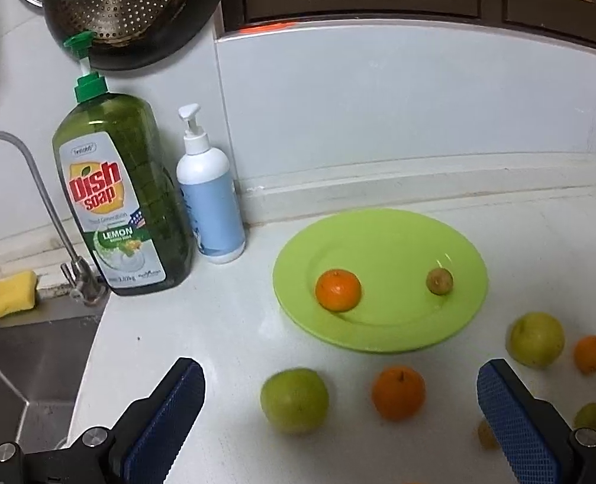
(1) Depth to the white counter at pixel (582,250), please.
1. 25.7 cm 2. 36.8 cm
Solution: 2. 36.8 cm
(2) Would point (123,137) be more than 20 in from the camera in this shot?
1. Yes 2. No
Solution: 2. No
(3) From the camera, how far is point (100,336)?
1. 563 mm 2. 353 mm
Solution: 2. 353 mm
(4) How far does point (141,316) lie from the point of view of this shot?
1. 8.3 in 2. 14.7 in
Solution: 2. 14.7 in
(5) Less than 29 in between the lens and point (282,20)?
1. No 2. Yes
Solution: 2. Yes
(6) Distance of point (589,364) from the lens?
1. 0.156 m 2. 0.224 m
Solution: 2. 0.224 m
